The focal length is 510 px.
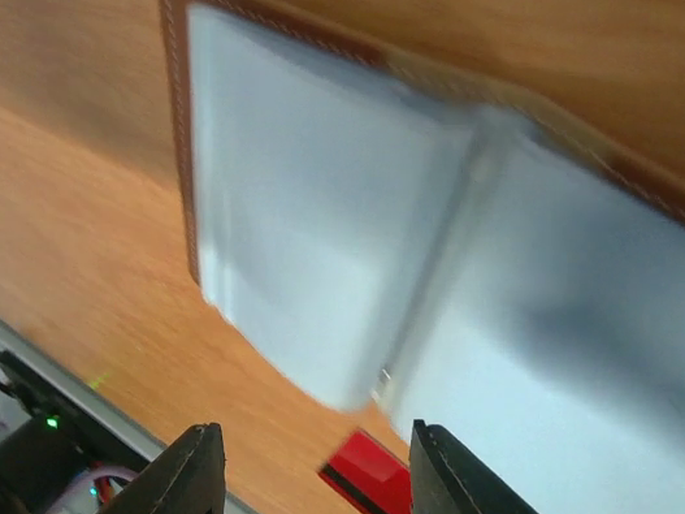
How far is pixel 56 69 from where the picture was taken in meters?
0.164

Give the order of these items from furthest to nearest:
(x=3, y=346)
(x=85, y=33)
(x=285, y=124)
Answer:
(x=3, y=346) > (x=85, y=33) > (x=285, y=124)

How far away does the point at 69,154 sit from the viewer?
0.621 ft

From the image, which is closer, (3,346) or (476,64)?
(476,64)

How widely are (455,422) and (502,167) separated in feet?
0.228

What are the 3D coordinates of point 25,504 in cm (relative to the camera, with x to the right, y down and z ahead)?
(-22.8, 17.8, 34.8)

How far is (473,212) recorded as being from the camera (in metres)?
0.095

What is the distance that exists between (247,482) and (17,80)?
8.59 inches

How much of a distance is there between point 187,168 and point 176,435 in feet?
0.666

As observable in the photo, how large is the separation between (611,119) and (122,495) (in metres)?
0.092

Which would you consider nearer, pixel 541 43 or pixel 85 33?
pixel 541 43

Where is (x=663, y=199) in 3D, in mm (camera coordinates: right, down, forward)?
(51, -9, 84)

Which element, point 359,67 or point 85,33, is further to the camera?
point 85,33

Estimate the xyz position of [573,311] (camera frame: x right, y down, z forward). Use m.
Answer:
(0.041, 0.010, 0.092)

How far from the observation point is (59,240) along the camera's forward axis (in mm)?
239

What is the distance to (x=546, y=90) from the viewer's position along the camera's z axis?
87mm

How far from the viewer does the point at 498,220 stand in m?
0.093

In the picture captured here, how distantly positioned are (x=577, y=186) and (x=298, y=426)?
153 millimetres

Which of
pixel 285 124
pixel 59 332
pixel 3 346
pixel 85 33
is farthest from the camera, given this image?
pixel 3 346

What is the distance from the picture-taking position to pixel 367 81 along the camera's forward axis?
96mm

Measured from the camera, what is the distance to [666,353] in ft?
0.279

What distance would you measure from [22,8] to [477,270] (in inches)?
6.33

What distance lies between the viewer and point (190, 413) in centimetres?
26.3
